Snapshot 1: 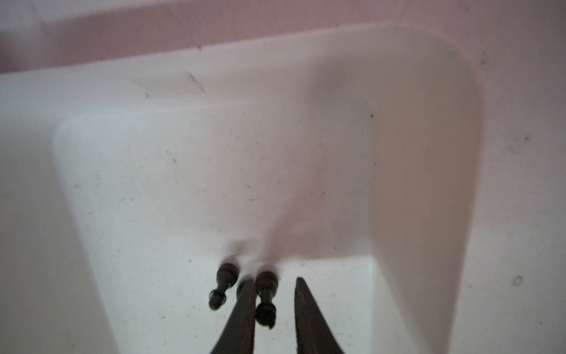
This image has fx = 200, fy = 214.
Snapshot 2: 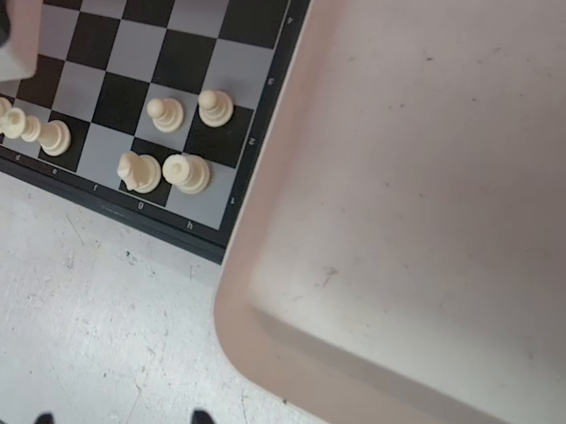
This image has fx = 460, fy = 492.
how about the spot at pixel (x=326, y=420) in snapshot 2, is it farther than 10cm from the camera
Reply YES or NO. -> YES.
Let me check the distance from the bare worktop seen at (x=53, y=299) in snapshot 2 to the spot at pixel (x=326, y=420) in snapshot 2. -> 16cm.
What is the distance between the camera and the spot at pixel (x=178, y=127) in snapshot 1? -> 10cm.
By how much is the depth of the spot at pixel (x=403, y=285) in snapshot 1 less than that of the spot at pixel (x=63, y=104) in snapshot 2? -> 14cm.
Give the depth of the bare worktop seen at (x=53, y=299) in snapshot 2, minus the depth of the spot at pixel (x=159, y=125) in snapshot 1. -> 15cm.
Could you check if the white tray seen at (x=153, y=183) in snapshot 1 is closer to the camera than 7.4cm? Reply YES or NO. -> NO.
